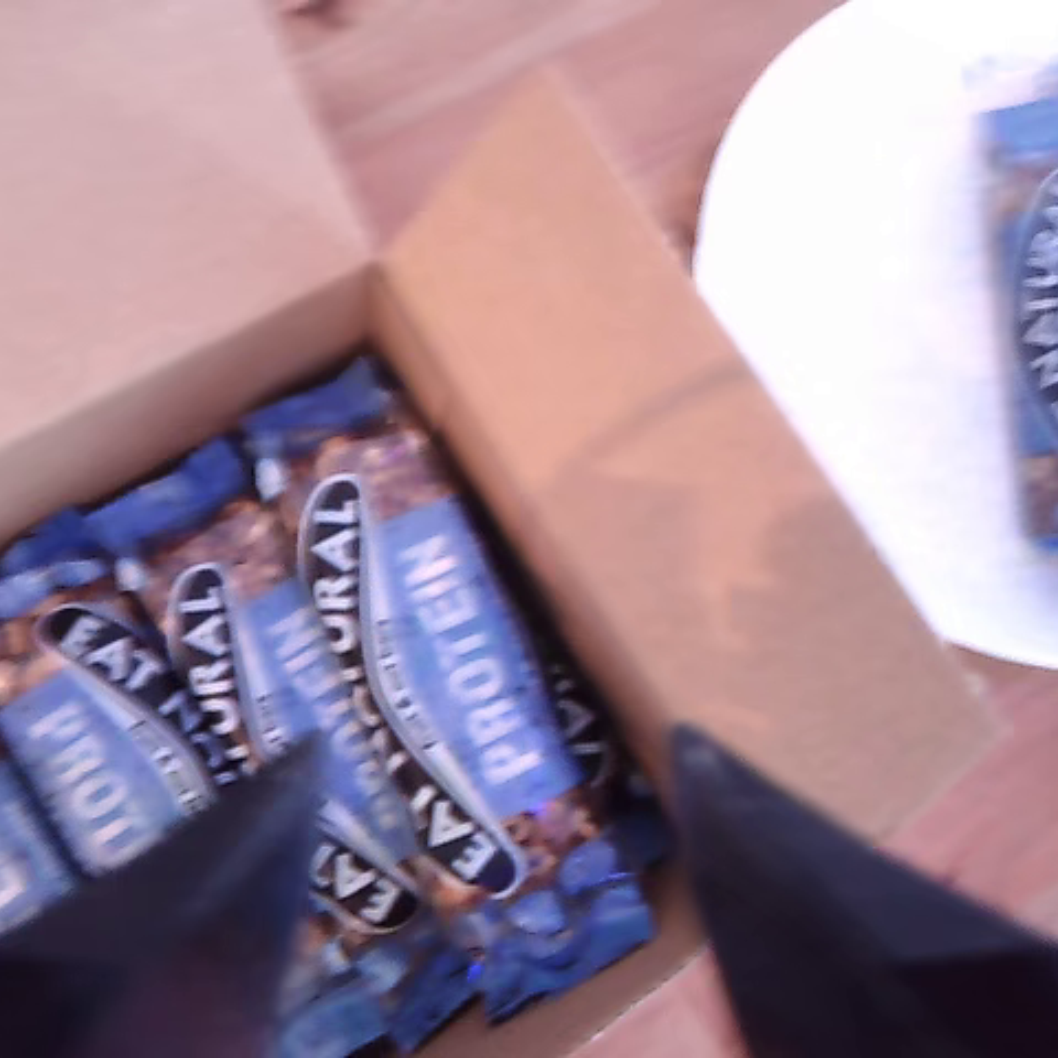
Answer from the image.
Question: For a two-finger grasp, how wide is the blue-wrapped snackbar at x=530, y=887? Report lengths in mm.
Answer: 39 millimeters

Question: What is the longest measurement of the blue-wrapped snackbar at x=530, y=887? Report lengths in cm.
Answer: 14.1 centimeters

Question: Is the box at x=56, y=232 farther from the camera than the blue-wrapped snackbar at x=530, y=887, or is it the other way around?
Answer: The blue-wrapped snackbar

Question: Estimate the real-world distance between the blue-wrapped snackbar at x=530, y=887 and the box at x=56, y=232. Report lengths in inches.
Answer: 6.1 inches

